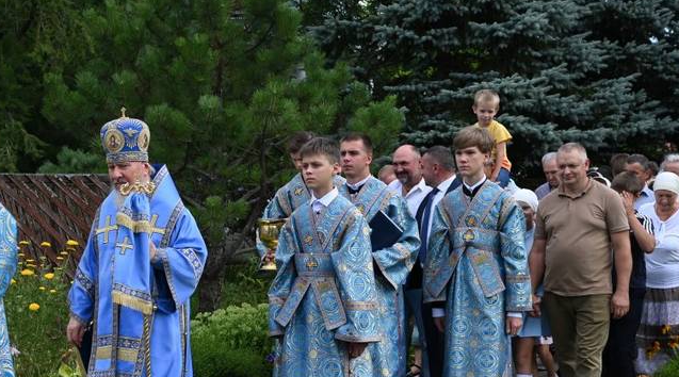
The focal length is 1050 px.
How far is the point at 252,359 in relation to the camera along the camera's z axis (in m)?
8.27

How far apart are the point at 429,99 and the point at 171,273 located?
946 centimetres

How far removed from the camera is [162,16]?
11195mm

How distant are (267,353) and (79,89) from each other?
13.3 ft

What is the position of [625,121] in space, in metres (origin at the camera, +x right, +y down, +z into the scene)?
(4.65, -1.08, 17.37)

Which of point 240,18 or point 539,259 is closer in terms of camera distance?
point 539,259

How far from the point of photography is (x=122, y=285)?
5.36m

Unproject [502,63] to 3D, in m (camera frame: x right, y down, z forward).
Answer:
(2.32, -1.78, 15.14)

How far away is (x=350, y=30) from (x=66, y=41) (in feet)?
20.0

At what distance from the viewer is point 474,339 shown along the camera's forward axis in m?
6.84

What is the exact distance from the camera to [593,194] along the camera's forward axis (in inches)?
296

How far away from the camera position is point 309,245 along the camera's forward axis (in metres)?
6.10

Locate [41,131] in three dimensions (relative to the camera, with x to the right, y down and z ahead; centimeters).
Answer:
(-568, -109, 1984)

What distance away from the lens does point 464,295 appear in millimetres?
6908

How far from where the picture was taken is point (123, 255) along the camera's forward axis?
5410mm

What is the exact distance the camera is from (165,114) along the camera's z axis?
33.7 ft

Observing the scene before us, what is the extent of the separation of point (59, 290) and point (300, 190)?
285 centimetres

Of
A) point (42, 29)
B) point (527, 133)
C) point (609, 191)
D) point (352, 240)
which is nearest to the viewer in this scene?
point (352, 240)

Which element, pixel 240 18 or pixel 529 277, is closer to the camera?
pixel 529 277

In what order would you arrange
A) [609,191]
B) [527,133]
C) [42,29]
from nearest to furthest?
[609,191] < [527,133] < [42,29]

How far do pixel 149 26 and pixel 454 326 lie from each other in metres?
5.77

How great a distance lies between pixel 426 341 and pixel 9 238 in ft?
16.2
